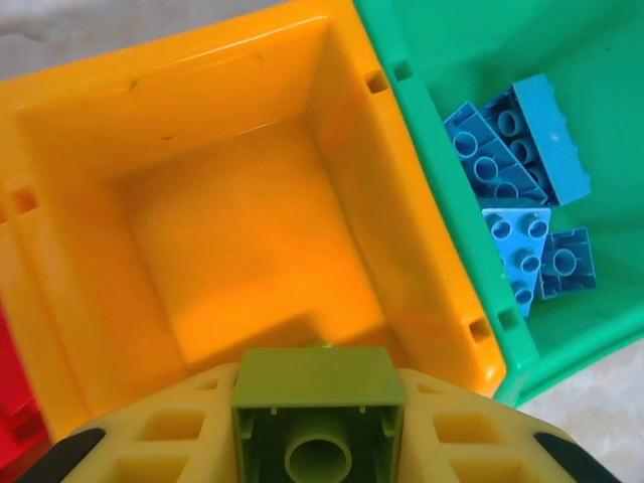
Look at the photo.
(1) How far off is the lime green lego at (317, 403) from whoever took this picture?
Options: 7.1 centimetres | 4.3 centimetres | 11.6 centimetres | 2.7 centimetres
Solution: 7.1 centimetres
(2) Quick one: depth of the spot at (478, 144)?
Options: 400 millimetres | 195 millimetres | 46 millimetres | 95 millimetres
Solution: 195 millimetres
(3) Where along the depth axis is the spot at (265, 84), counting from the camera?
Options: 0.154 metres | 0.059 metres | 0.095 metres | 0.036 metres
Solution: 0.154 metres
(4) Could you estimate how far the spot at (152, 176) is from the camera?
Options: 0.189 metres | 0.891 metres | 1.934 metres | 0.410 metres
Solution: 0.189 metres
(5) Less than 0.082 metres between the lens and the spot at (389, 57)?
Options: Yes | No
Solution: No
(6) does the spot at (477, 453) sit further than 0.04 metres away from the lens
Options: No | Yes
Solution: Yes
